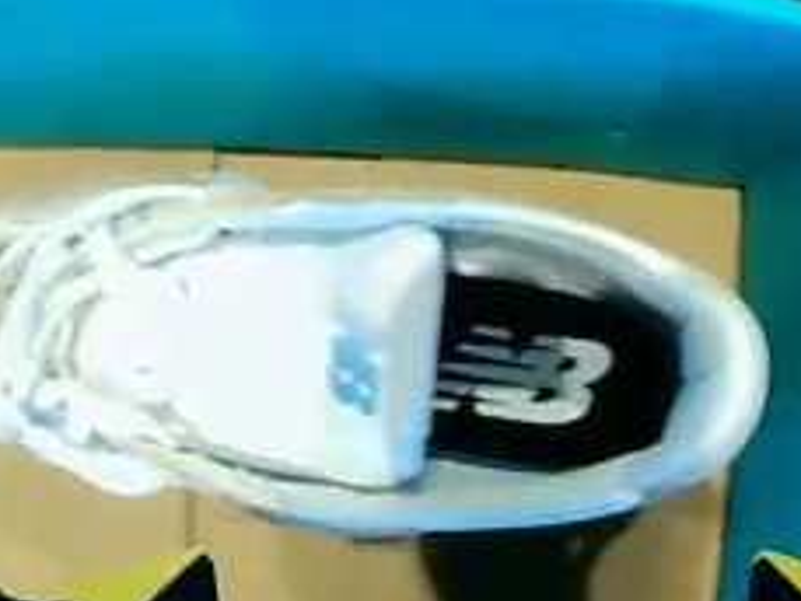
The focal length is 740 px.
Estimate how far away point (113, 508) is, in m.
0.253
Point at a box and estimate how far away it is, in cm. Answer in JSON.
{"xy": [501, 82], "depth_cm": 20.6}
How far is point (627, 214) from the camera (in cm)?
28.6
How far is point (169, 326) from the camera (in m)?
0.184
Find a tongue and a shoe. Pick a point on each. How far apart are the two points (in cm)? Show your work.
Tongue: at (302, 344), depth ≈ 17.4 cm
Shoe: at (372, 365), depth ≈ 16.8 cm
Gap in the image plane ≈ 1.9 cm
Depth gap = 17.4 - 16.8 = 0.6 cm
Distance = √(gap in the image plane² + depth gap²) = √(1.9² + 0.6²) = 2.0 cm
